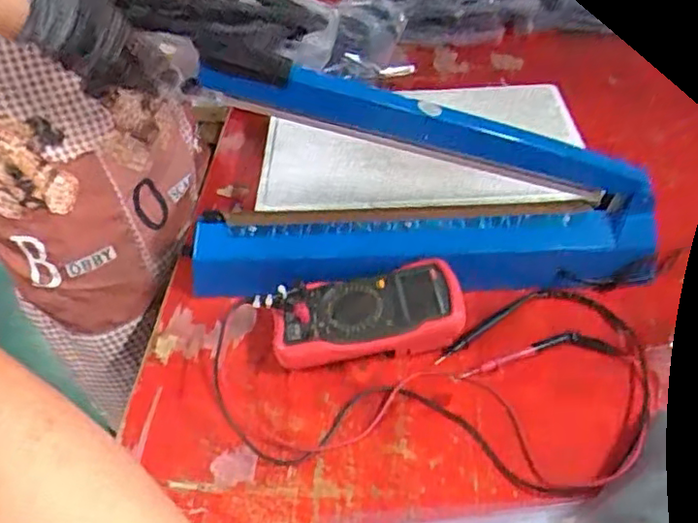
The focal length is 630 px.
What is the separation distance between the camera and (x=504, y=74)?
1143mm

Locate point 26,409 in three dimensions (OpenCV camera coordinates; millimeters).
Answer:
(-141, 65, 276)

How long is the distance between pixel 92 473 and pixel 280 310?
37.1 centimetres

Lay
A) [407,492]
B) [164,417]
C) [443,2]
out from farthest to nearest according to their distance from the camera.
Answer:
[443,2]
[164,417]
[407,492]

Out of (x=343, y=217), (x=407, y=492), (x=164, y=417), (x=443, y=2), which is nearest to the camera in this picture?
(x=407, y=492)

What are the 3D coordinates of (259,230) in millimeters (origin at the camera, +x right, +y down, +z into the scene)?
(-100, -35, 703)

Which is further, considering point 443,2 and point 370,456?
point 443,2

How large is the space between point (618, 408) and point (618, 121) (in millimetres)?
807

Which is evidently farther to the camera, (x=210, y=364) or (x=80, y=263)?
(x=80, y=263)

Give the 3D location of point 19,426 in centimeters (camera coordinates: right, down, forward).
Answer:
(-14.2, 7.1, 27.2)

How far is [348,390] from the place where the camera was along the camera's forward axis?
2.068ft

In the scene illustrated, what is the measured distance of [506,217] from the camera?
0.70 metres

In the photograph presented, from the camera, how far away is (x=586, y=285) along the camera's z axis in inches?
27.88

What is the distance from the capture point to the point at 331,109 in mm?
604

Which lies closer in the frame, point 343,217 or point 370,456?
point 370,456

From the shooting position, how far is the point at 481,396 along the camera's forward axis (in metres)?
0.62

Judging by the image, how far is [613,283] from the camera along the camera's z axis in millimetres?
711

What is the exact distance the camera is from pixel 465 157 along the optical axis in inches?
25.93

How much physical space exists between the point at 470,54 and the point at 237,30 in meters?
0.73

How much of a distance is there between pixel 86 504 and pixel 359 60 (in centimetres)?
89.7

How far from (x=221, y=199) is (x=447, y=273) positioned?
0.38 meters

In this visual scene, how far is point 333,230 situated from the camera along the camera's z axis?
69.6 centimetres

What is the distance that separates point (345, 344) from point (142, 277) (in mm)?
292
